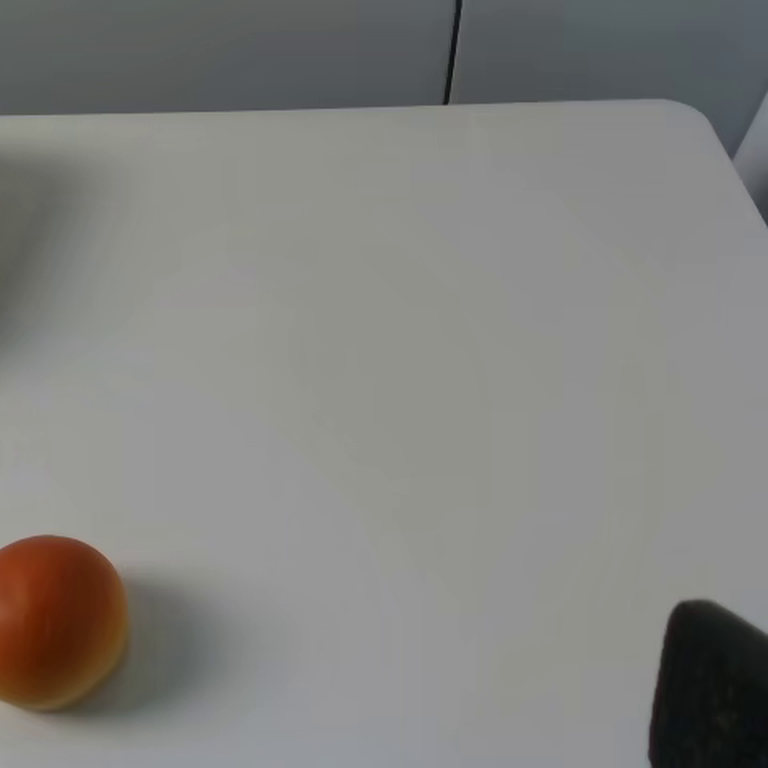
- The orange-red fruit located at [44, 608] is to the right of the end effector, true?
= No.
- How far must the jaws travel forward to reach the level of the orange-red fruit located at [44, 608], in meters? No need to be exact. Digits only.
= 0.20
